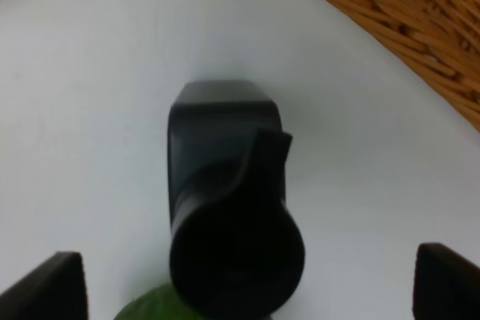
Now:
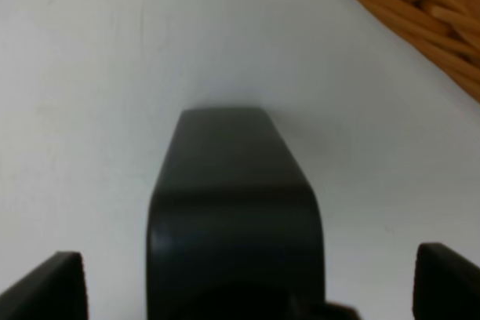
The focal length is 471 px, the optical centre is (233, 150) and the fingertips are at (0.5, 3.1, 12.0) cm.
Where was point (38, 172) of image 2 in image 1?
[69, 134]
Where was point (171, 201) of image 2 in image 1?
[183, 112]
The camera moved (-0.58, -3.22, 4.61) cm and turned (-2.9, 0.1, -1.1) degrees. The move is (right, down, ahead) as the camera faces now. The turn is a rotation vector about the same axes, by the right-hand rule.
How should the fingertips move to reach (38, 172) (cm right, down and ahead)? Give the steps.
Match in image 1: (69, 134)
Lens distortion: small
Corrected for the turn = (69, 134) rotated by (2.9, -0.1, 1.1) degrees = (68, 107)
Shift in y = 107 − 172 = -65 px
Pixels from centre = 107 − 150 = -43 px
Depth = (focal length × move down − pixels from centre × move ahead) / shift = (471 × (-3.22) − (-43) × 4.61) / (-65) = (-1516.62 − (-198.23)) / (-65) = -1318.39 / (-65) = 20.3 cm
Right of the camera = (x − centre x) × depth / focal length = (38 − 233) × 20.3 / 471 = -8.4 cm
Down from the camera = (y − centre y) × depth / focal length = (172 − 150) × 20.3 / 471 = 0.9 cm
From the fingertips = (right, down, depth) − fingertips = (-8.4, 0.9, 20.3) − (0.5, 3.1, 12.0) = (-8.9, -2.2, 8.3) cm
Between the fingers? no
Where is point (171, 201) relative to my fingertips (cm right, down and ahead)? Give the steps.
Match in image 1: (183, 112)
Lens distortion: small
Corrected for the turn = (183, 112) rotated by (2.9, -0.1, 1.1) degrees = (183, 87)
Shift in y = 87 − 201 = -114 px
Pixels from centre = 87 − 150 = -63 px
Depth = (focal length × move down − pixels from centre × move ahead) / shift = (471 × (-3.22) − (-63) × 4.61) / (-114) = (-1516.62 − (-290.43)) / (-114) = -1226.19 / (-114) = 10.8 cm
Right of the camera = (x − centre x) × depth / focal length = (171 − 233) × 10.8 / 471 = -1.4 cm
Down from the camera = (y − centre y) × depth / focal length = (201 − 150) × 10.8 / 471 = 1.2 cm
From the fingertips = (right, down, depth) − fingertips = (-1.4, 1.2, 10.8) − (0.5, 3.1, 12.0) = (-1.9, -1.9, -1.2) cm
Between the fingers? no
